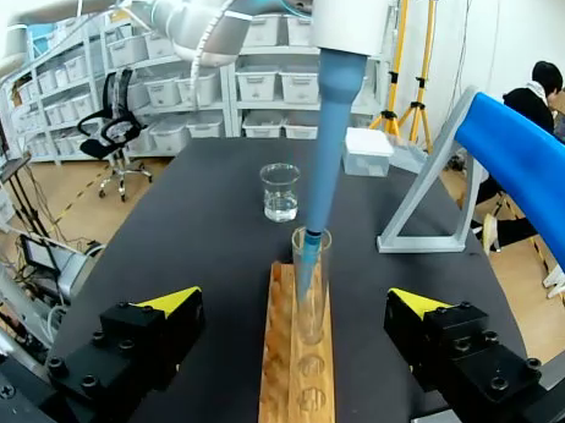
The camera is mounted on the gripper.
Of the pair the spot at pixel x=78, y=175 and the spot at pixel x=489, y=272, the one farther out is the spot at pixel x=78, y=175.
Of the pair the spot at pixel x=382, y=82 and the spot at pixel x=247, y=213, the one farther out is the spot at pixel x=382, y=82.
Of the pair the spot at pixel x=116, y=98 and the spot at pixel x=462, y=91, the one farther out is the spot at pixel x=462, y=91.
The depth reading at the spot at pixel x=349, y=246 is 0.40 metres.
